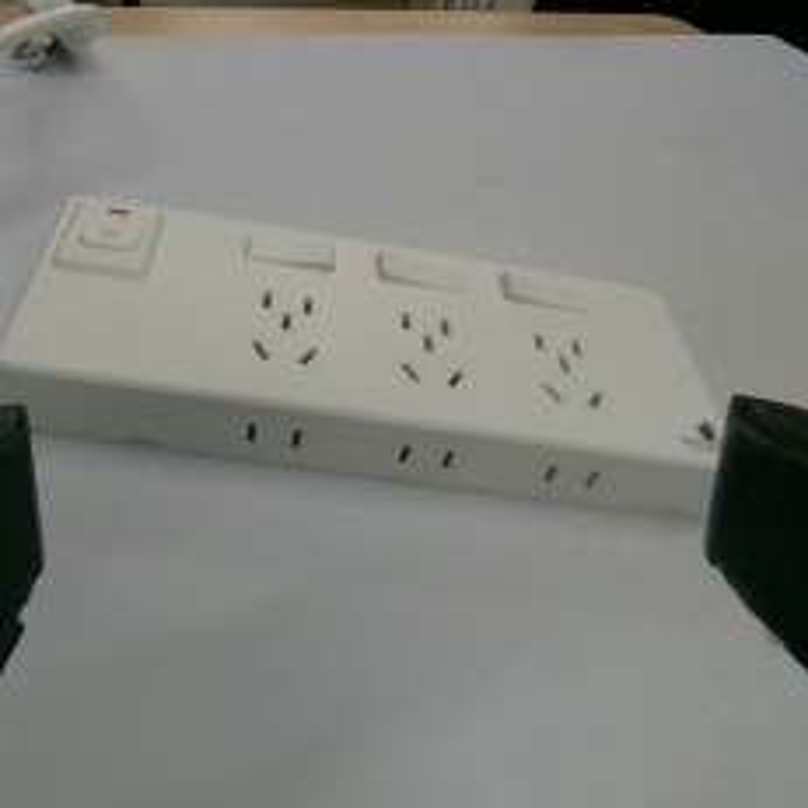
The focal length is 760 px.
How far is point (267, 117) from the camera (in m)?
0.38
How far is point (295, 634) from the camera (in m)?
0.18
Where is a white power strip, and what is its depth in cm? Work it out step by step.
Position in the image: (218, 337)
Edges: (21, 308), (710, 406)
Apparent size = sqrt((710 - 21)^2 + (406 - 308)^2) = 696 px
Physical size: about 20.9 cm
Depth = focal length * physical size / apparent size = 760 * 20.9 / 696 = 22.8 cm
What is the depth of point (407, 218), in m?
0.33
